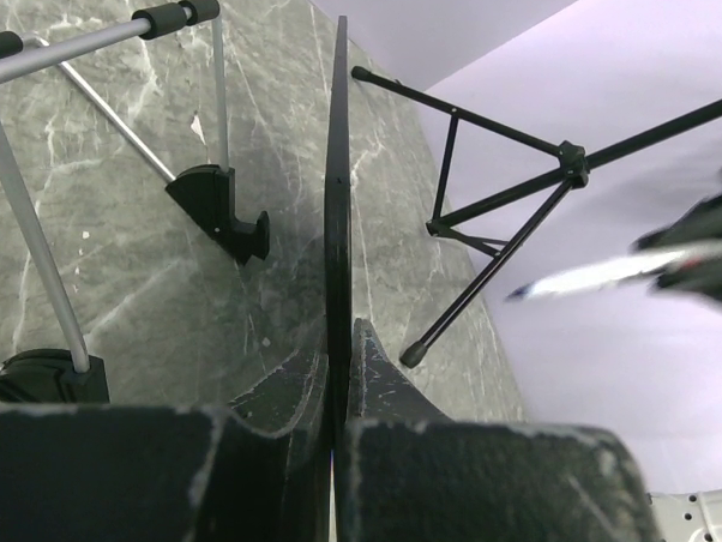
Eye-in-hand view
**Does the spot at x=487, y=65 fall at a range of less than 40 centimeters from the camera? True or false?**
false

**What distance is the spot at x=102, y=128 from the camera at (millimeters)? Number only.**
267

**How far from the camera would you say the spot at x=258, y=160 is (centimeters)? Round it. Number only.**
39

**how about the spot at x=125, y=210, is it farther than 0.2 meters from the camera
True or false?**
true

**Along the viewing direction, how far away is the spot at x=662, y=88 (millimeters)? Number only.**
741

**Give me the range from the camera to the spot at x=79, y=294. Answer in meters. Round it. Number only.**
0.22

